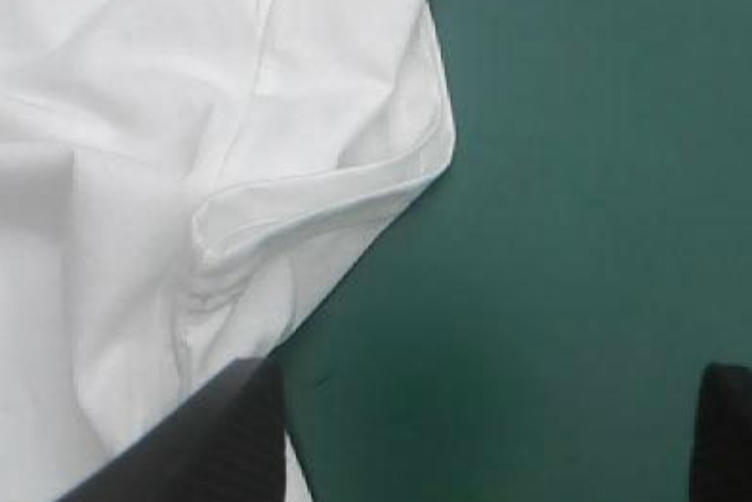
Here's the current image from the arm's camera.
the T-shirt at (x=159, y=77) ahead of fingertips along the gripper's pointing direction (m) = 0.21
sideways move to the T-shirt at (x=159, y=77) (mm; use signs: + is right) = -109
